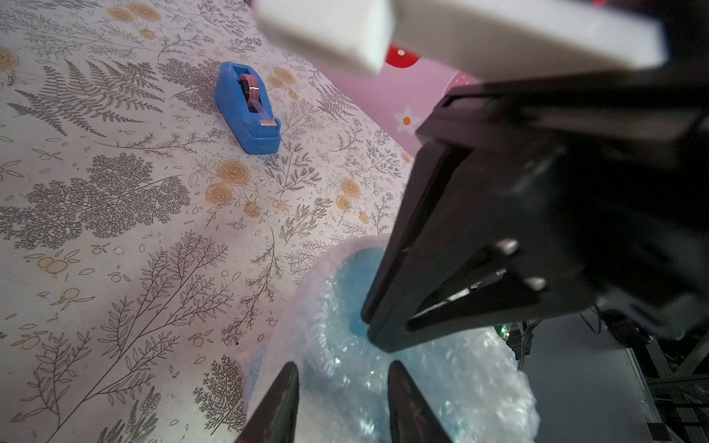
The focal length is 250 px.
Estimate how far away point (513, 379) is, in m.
0.105
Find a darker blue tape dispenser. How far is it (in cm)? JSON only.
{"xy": [246, 111], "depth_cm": 30.7}
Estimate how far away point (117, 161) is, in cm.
24.7
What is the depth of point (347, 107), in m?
0.526
